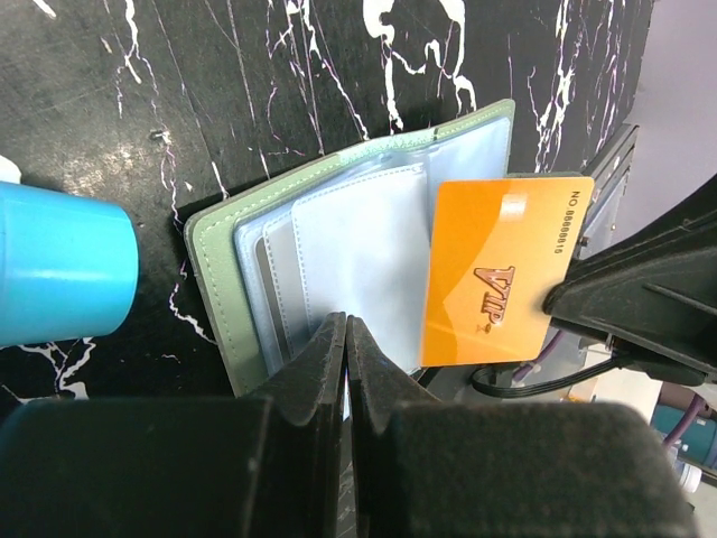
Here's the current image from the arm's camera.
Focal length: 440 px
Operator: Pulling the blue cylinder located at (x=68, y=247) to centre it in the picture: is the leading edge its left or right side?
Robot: right
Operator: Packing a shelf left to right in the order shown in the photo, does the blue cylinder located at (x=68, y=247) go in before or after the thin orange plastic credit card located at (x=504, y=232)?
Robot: before
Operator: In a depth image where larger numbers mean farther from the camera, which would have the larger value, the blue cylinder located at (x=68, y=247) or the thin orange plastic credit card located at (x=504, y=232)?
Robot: the thin orange plastic credit card
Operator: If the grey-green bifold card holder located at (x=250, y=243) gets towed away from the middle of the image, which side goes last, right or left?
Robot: right
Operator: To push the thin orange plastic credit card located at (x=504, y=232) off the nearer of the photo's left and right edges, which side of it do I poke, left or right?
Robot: left
